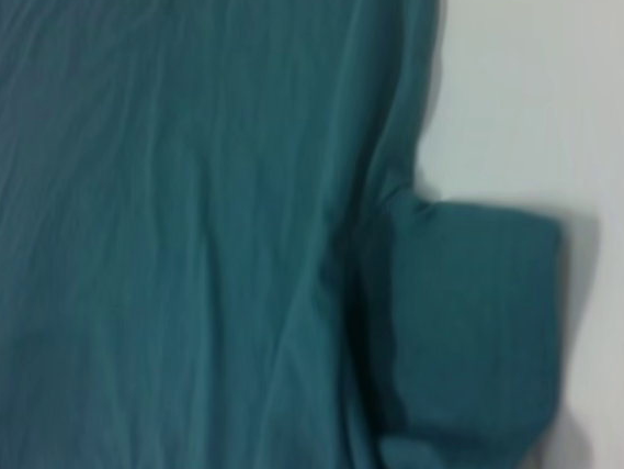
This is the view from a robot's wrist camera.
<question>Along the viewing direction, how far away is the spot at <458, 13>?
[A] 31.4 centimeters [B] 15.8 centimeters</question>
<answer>A</answer>
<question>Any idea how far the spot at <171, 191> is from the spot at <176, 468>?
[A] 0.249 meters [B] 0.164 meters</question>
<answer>B</answer>
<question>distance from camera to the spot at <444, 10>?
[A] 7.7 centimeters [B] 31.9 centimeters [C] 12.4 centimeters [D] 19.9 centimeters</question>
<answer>B</answer>
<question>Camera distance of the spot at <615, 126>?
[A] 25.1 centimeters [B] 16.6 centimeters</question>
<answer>A</answer>
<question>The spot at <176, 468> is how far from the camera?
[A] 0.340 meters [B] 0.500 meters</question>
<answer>A</answer>
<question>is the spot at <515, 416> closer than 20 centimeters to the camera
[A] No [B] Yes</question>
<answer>A</answer>
